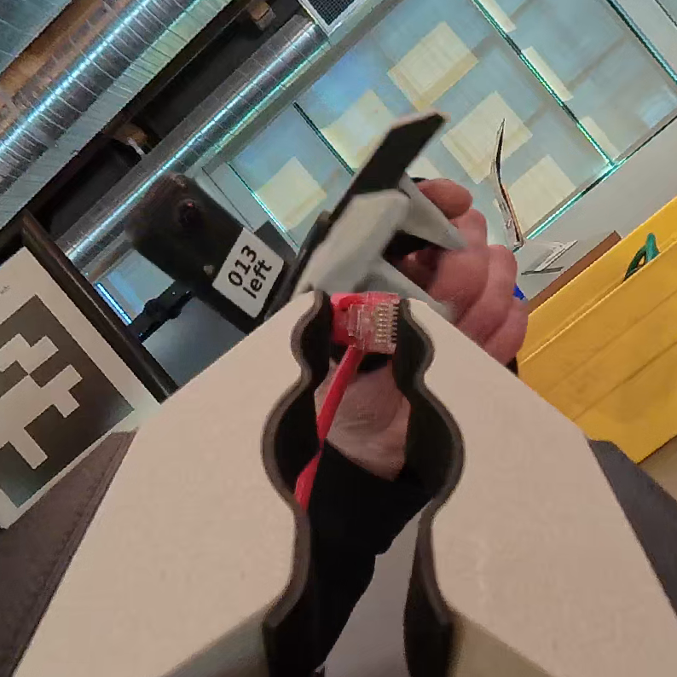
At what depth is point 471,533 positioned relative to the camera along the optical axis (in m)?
0.078

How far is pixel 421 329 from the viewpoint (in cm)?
11.9

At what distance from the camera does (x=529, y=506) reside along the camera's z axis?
8.1 cm

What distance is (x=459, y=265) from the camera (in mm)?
312
